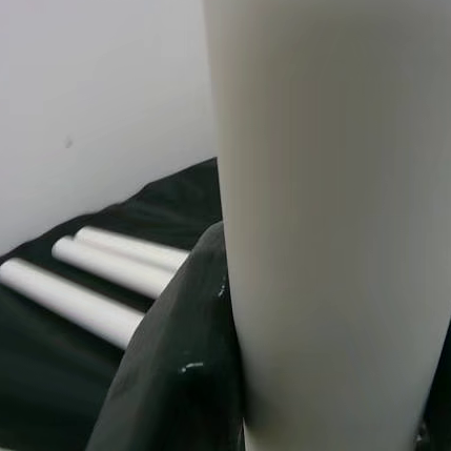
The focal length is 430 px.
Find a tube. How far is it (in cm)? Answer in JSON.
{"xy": [114, 322], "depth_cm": 37.1}
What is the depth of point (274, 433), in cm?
6.6
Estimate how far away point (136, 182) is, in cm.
60.2
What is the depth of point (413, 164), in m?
0.054
